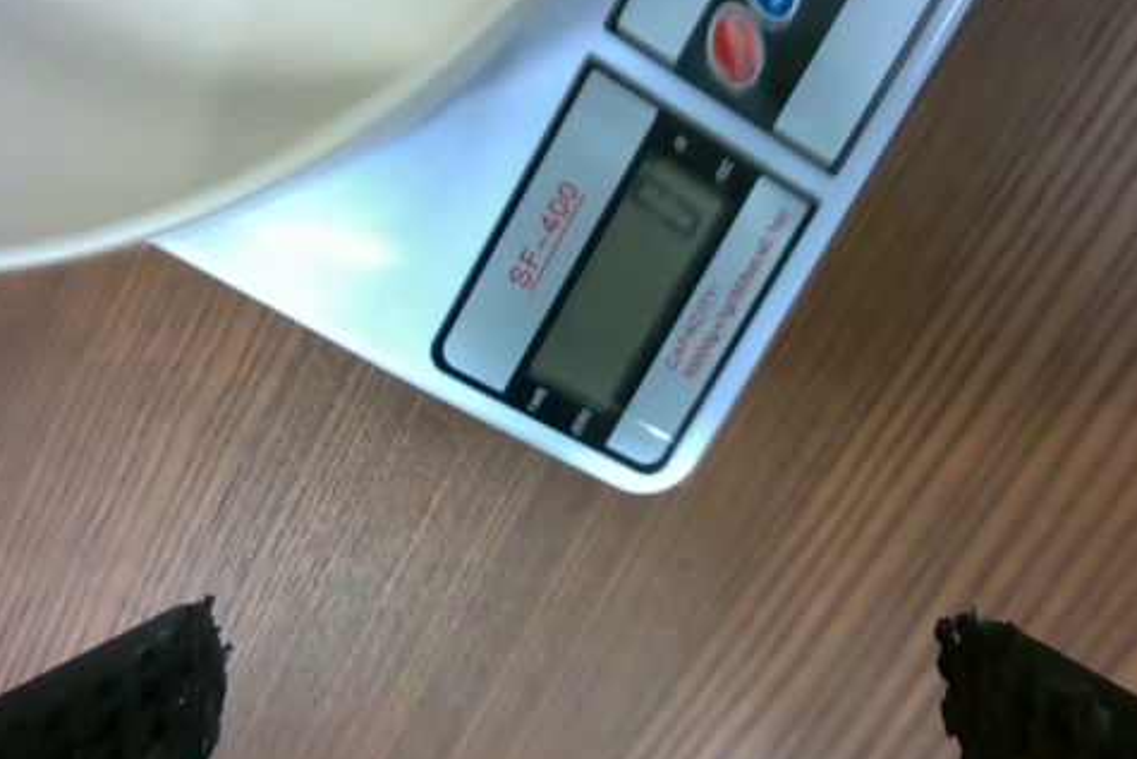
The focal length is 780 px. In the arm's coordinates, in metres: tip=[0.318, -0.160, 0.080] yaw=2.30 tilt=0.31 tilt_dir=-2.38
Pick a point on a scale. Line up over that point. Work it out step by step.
Scale: pixel (556, 252)
Spot straight below the gripper: (603, 487)
Gap right in the picture ≈ -0.009 m
Gap up in the picture ≈ 0.050 m
Picture right, in the arm's axes = (cos(yaw), sin(yaw)) = (cos(2.30), sin(2.30)) = (-0.666, 0.746)
Picture up, in the arm's axes = (-sin(yaw), cos(yaw)) = (-0.746, -0.666)
Move = gap right · picture right + gap up · picture up = -0.009 · (-0.666, 0.746) + 0.050 · (-0.746, -0.666) = (-0.031, -0.040) m
New position = tip + move = (0.318, -0.160) + (-0.031, -0.040) = (0.287, -0.200) m
Length of the move = √((-0.031)² + (-0.040)²) = 0.051 m
Lined up to begin with (within 0.02 m)? 0.051 ≥ 0.02, so no
